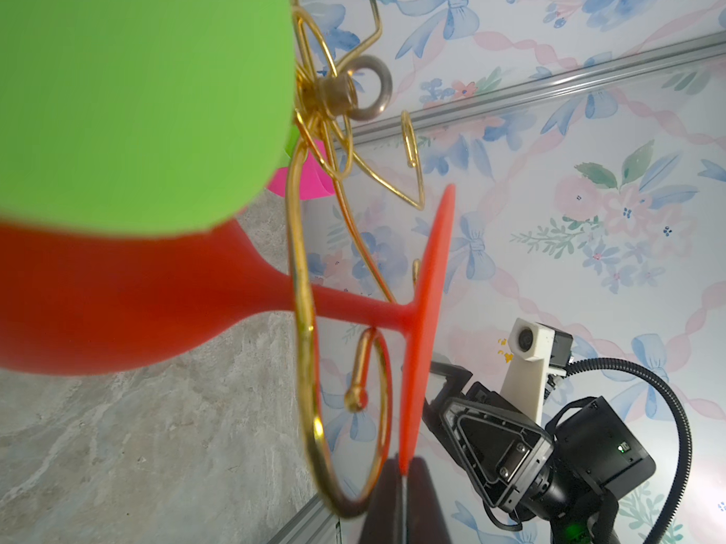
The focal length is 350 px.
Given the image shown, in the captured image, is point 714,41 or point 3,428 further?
point 714,41

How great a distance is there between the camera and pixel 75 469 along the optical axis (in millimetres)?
345

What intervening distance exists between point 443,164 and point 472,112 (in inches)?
4.73

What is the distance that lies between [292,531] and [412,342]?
0.66m

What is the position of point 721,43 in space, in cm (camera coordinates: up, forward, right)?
(40.2, 59.5, 67.3)

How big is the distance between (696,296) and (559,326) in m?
0.24

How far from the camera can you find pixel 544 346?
297 millimetres

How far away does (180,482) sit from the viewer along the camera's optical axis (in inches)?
17.15

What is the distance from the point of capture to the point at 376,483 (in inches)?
3.23

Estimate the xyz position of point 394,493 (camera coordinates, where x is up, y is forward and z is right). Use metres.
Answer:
(-0.045, 0.077, 0.007)

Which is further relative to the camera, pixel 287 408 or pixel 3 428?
pixel 287 408

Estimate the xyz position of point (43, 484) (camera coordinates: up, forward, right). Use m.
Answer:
(-0.164, 0.322, -0.260)

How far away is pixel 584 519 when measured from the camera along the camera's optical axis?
313mm

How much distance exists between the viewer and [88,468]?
0.35 meters

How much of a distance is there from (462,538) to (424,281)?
2.534ft

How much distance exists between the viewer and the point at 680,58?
61.9 cm

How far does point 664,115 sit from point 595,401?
24.86 inches

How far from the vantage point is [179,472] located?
0.44m

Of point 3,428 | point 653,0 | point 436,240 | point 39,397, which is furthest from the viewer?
point 653,0

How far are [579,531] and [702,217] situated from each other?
60.2 cm

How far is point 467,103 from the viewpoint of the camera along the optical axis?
75.3 cm

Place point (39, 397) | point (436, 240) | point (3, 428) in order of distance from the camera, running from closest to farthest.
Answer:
point (436, 240) < point (3, 428) < point (39, 397)

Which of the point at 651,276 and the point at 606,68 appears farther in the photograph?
the point at 606,68
